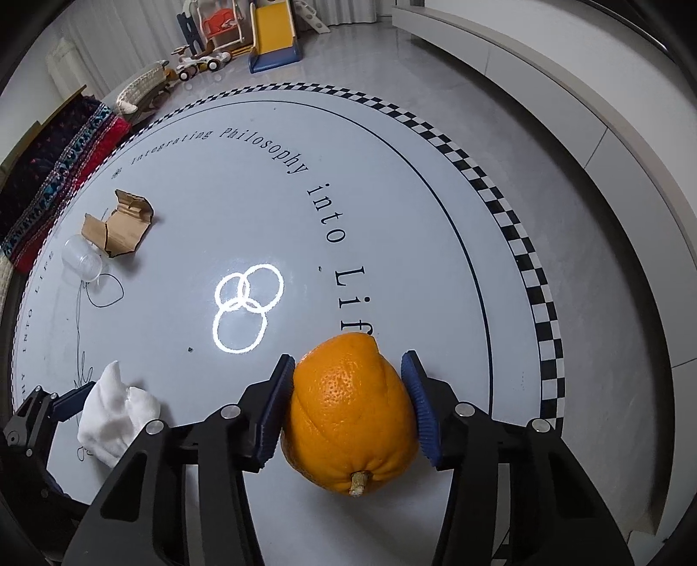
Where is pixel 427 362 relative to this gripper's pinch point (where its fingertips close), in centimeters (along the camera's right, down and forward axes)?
(4.2, 0.0, 0.6)

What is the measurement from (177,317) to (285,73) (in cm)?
180.1

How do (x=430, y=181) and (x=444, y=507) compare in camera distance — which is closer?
(x=444, y=507)

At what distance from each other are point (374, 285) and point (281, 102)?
27.0cm

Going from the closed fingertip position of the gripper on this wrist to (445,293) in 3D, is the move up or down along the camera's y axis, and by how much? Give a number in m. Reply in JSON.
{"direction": "up", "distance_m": 0.037}

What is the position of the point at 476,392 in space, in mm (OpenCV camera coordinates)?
(70, 53, 126)

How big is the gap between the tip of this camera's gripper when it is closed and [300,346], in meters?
0.033

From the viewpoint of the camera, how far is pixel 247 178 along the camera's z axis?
0.207 metres

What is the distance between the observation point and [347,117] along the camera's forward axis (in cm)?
22.9

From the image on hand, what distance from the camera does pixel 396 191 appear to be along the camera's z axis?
0.600 feet

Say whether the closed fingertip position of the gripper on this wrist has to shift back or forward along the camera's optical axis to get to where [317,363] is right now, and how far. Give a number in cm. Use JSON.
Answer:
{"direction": "back", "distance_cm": 3.1}

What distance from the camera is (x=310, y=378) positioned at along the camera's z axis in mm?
94

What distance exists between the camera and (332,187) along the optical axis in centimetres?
19.0

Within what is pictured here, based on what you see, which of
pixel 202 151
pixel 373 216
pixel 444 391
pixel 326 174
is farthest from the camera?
pixel 202 151

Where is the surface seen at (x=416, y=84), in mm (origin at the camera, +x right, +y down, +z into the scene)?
(355, -1077, 1035)

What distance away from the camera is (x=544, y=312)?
13.7 centimetres

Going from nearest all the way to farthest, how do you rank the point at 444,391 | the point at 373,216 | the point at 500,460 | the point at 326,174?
the point at 500,460 < the point at 444,391 < the point at 373,216 < the point at 326,174

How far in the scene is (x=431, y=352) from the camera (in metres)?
0.138

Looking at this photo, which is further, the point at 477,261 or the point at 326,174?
the point at 326,174

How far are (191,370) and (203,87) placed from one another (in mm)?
2351

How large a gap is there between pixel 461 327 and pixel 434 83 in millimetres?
1492

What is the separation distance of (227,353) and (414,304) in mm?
115

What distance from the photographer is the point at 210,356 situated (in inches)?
5.83

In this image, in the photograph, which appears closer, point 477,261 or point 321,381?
point 321,381

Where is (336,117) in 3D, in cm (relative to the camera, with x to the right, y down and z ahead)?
(-1.1, -18.0, 23.1)

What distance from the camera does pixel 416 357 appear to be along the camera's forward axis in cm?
10.8

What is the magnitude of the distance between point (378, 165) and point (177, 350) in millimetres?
204
